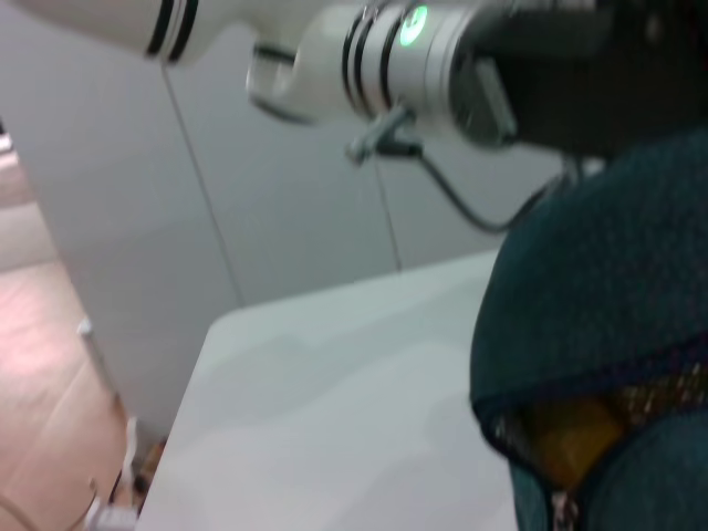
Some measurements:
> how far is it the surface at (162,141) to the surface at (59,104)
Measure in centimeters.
About 17.8 centimeters.
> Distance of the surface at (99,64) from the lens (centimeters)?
Its depth is about 111.4 centimeters.
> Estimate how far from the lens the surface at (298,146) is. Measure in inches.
About 45.8 inches from the camera.
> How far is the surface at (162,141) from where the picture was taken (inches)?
46.1 inches or so.
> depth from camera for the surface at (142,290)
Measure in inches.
52.8 inches.
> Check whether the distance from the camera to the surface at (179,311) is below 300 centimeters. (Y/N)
Y
